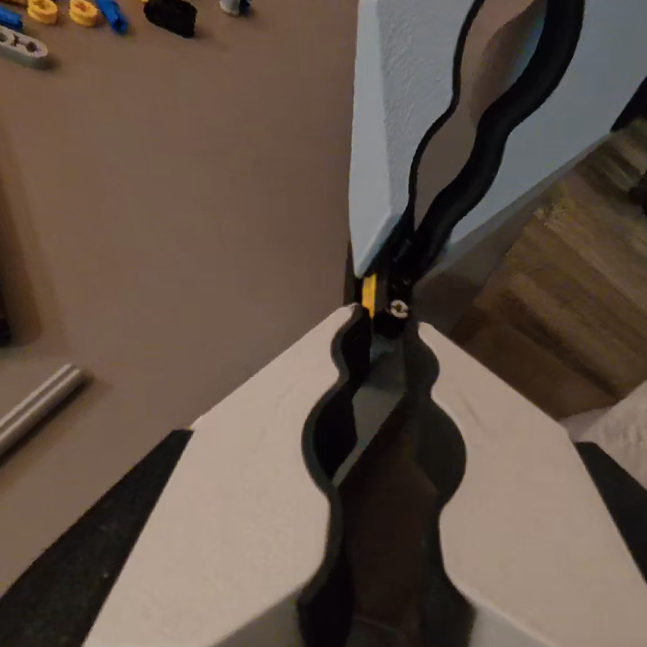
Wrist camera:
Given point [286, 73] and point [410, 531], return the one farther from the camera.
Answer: point [286, 73]
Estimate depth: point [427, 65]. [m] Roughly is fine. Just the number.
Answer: 0.13
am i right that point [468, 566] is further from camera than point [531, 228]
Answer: no
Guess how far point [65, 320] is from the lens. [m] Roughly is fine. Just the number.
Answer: 0.14
